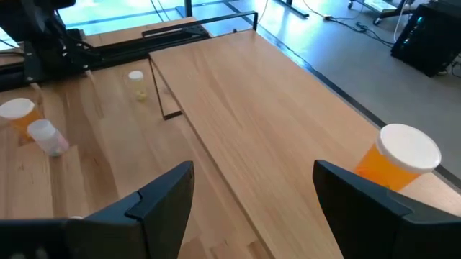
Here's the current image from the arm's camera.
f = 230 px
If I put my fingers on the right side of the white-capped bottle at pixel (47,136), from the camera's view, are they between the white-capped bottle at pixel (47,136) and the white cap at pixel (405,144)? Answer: Yes
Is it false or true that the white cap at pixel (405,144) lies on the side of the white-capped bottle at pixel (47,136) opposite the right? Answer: False
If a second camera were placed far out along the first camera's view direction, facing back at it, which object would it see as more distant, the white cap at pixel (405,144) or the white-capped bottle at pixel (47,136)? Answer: The white cap
